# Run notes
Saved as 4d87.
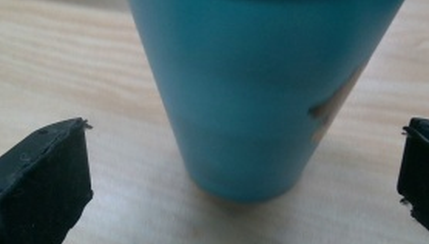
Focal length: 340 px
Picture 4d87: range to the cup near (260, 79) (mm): 76
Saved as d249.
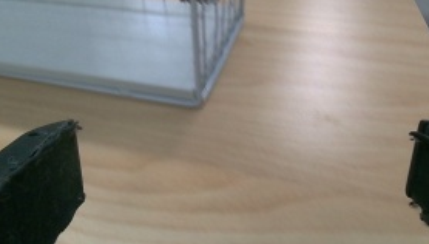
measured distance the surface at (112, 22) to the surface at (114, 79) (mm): 106
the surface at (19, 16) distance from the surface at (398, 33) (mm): 391
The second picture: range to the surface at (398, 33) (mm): 327
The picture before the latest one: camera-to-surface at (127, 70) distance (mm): 204
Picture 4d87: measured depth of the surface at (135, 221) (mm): 147
